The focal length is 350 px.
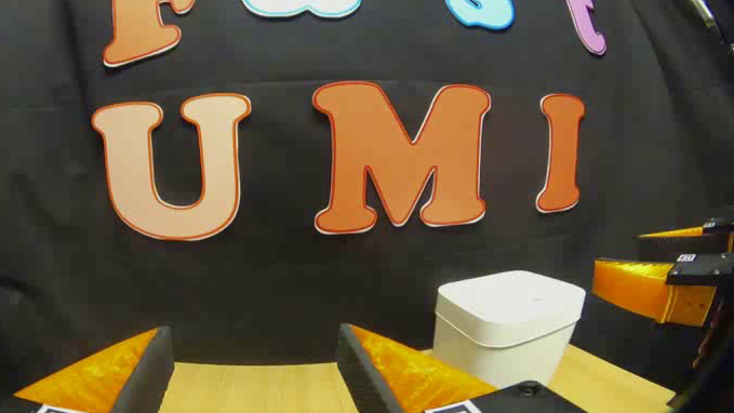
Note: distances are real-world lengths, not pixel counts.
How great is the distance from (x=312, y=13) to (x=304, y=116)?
231 millimetres

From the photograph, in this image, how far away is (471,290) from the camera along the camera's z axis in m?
0.528

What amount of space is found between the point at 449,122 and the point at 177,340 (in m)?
0.737

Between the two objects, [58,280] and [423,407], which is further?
[58,280]

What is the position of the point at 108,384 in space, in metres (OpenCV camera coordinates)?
(-0.077, 0.071, 0.076)

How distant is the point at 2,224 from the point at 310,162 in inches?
25.23

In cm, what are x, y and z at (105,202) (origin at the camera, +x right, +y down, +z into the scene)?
(-49.8, 0.0, 52.7)

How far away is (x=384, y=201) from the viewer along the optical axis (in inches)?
25.15

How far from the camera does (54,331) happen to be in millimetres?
453

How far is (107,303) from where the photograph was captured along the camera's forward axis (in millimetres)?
533

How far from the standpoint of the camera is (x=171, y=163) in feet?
1.774

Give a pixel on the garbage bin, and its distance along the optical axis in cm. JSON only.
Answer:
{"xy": [509, 323], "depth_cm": 40.3}

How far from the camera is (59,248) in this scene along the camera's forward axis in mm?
472

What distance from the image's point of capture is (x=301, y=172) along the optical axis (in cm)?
60.2

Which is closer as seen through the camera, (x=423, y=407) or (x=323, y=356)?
(x=423, y=407)

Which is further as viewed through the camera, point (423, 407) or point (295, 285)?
point (295, 285)

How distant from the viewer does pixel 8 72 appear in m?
0.367

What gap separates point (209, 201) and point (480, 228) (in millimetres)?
537
